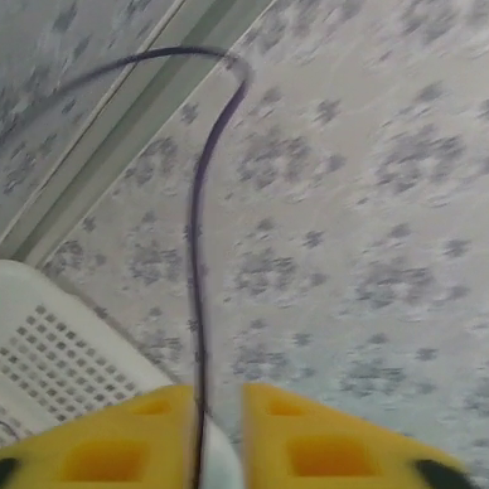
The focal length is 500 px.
- fingertip-to-wallpaper seen at [406, 246] lateral offset: 12.1 cm to the right
- the white basket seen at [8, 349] side-to-side offset from the jaws: 16.4 cm to the left
- forward TCP travel left to the white basket: 24.1 cm
